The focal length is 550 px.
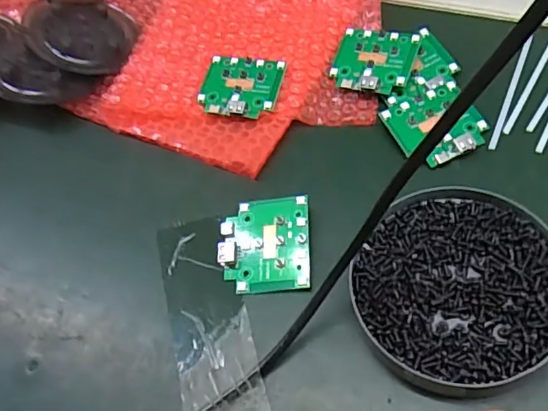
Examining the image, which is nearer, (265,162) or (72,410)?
(72,410)

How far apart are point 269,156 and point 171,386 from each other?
16.0cm

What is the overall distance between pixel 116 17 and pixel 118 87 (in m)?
0.097

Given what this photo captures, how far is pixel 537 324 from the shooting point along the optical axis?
26.5 cm

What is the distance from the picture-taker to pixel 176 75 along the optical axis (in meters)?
0.419

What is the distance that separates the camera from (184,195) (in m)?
0.375

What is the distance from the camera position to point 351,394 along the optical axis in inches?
11.09

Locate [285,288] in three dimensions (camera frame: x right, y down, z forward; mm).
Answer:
(7, 49, 321)

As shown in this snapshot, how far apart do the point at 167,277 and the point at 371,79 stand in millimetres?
193

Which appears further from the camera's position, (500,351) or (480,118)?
(480,118)

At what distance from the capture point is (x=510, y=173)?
33.8cm

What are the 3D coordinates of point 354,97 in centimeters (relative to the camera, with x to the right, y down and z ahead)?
(5.8, -7.8, 39.3)

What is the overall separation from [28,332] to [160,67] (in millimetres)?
210

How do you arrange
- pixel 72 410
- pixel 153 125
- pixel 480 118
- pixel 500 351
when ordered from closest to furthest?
pixel 500 351 → pixel 72 410 → pixel 480 118 → pixel 153 125

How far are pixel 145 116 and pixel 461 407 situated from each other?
28.6cm

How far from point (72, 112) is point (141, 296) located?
177 millimetres

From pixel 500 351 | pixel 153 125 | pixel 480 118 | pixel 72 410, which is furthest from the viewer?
pixel 153 125

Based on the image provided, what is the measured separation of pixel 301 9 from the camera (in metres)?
0.441

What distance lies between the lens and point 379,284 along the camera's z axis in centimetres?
29.1

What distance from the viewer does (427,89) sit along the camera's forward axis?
0.379 m

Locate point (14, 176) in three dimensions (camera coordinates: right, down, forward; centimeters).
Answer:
(-19.1, -2.2, 41.5)

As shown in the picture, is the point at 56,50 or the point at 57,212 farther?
the point at 56,50

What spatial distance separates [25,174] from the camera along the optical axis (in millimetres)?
414
